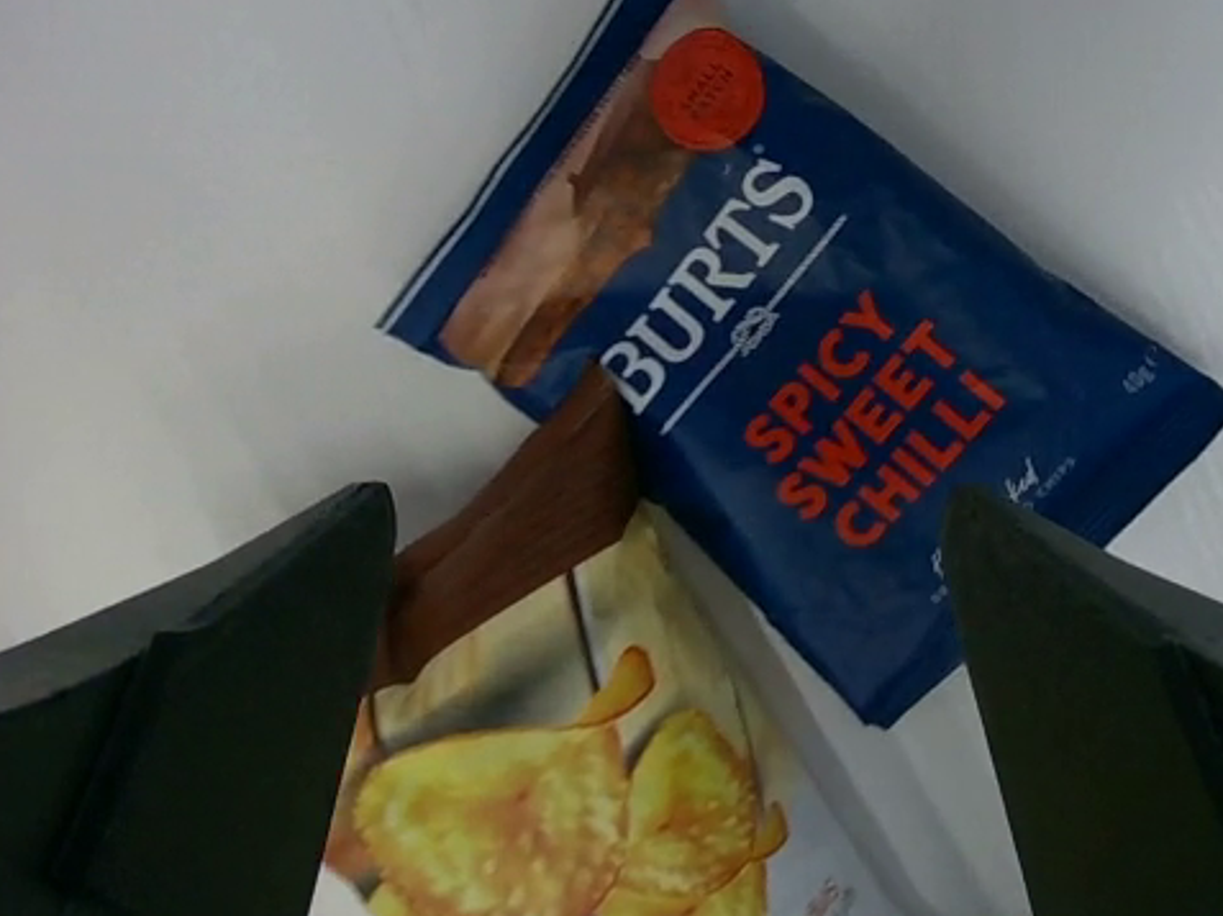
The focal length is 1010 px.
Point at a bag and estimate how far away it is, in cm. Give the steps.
Location: (831, 347)
Opposite edges: (669, 511), (935, 184)
Span in pixels = sqrt((935 - 669)^2 + (511 - 184)^2) = 422 px
Physical span ≈ 11.2 cm
Depth = focal length * physical span / span in pixels = 1010 * 11.2 / 422 = 26.8 cm
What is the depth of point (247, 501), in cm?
35.0
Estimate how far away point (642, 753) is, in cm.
25.6
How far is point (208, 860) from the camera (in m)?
0.091
